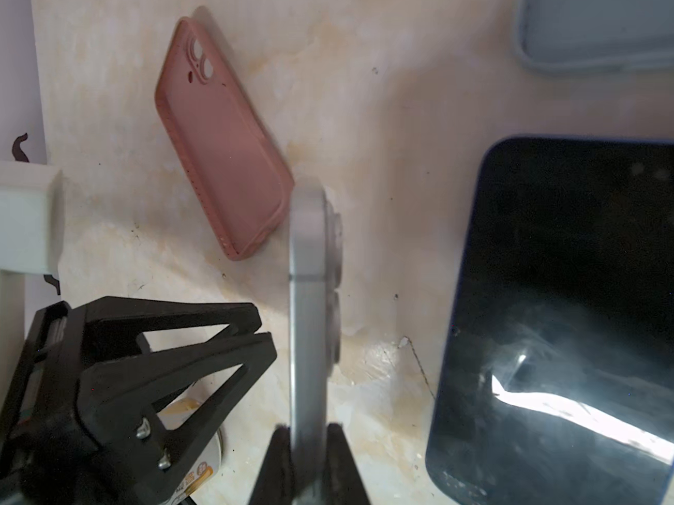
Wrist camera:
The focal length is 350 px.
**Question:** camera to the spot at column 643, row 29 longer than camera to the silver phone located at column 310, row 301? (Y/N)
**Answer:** Y.

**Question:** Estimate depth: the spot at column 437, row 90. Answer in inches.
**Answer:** 6

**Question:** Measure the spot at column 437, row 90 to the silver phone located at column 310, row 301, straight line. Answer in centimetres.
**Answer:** 12

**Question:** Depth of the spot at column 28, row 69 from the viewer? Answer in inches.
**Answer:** 20

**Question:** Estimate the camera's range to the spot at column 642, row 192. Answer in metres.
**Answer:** 0.11

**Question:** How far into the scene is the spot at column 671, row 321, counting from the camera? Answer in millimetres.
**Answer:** 111

